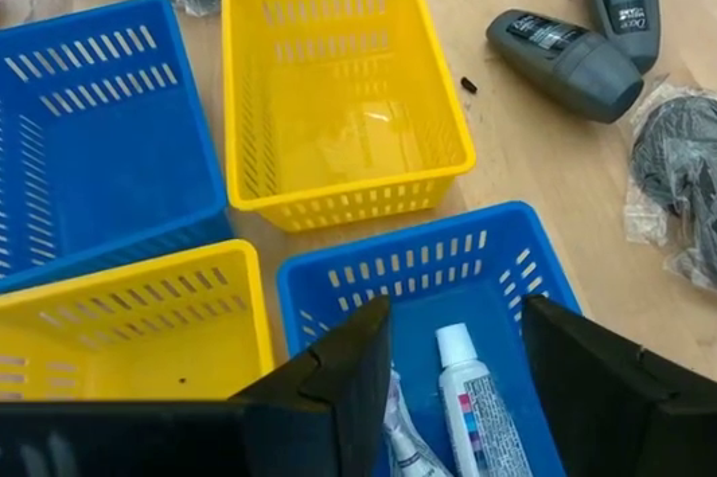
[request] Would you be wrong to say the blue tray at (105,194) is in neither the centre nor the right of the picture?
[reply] no
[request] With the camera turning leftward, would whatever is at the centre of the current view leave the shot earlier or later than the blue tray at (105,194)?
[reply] earlier
